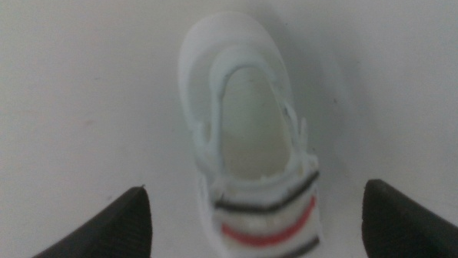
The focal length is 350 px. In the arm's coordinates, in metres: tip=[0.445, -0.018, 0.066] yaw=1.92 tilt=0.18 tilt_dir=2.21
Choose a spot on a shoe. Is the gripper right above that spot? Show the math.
Shoe: at (250, 135)
Where the gripper would land: (239, 150)
Gap right in the picture ≈ 0.006 m
Gap up in the picture ≈ 0.006 m
Picture right, in the arm's axes = (cos(yaw), sin(yaw)) = (cos(1.92), sin(1.92)) = (-0.342, 0.940)
Picture up, in the arm's axes = (-sin(yaw), cos(yaw)) = (-0.940, -0.342)
Move = gap right × picture right + gap up × picture up = 0.006 × (-0.342, 0.940) + 0.006 × (-0.940, -0.342) = (-0.008, 0.004) m
Target = tip + move = (0.445, -0.018) + (-0.008, 0.004) = (0.437, -0.014) m
Distance to move = √((-0.008)² + 0.004²) = 0.009 m
Lined up (within 0.02 m)? 0.009 < 0.02, so yes
